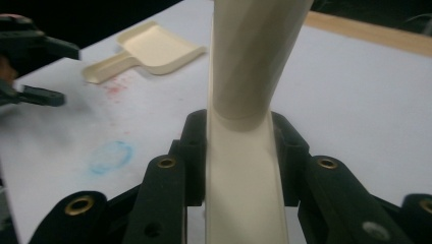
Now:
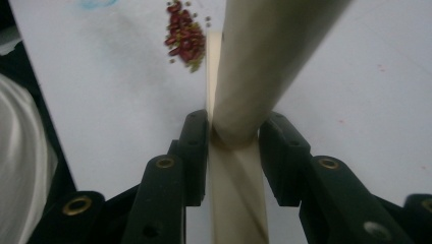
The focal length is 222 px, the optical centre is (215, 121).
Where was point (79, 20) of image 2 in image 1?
hidden
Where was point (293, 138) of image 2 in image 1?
on the gripper
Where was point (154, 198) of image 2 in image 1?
on the gripper
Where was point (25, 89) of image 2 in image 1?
out of view
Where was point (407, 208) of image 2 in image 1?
on the gripper
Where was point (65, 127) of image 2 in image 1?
out of view
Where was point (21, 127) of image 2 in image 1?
out of view
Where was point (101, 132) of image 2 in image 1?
out of view
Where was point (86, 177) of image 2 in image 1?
out of view
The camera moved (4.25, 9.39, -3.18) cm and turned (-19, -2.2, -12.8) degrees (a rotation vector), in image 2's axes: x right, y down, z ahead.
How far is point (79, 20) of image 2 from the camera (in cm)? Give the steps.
In image 1: hidden, so can't triangulate
Depth by eye ≈ 27.4 cm
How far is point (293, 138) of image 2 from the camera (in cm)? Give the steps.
In image 1: it moves with the camera, so can't triangulate
Depth by eye ≈ 8.1 cm
